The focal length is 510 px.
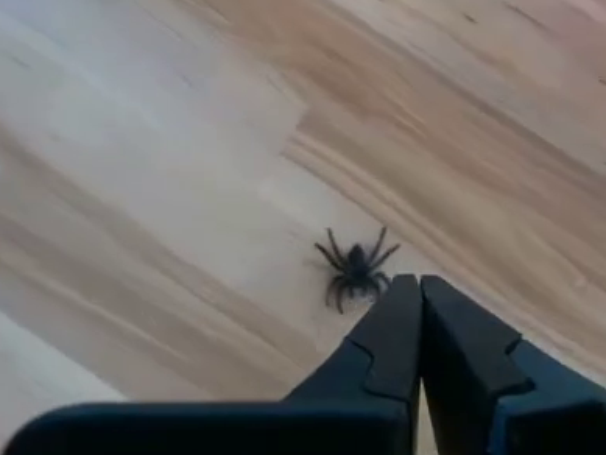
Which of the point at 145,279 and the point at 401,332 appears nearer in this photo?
the point at 401,332

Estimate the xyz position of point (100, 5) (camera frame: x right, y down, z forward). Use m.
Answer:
(-0.078, -0.087, 0.205)

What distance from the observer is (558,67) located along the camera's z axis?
0.179 m

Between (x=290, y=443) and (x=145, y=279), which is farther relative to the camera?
(x=145, y=279)

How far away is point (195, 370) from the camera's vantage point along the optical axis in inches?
7.63

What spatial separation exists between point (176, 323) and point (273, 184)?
62 mm

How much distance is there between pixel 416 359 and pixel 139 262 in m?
0.150

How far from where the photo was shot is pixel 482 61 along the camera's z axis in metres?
0.184

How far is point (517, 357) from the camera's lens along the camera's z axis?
2.59 inches

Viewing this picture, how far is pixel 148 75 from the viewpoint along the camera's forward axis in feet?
0.661

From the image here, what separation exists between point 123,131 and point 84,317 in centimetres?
7.1

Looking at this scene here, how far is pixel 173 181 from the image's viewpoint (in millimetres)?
198

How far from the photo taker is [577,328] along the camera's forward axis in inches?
6.88

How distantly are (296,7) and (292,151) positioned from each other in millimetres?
57

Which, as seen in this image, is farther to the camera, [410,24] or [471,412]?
[410,24]

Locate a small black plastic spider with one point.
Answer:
[357, 270]

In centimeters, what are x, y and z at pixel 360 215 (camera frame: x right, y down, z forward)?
(2.2, -0.4, 18.8)

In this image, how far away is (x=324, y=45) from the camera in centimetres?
19.2
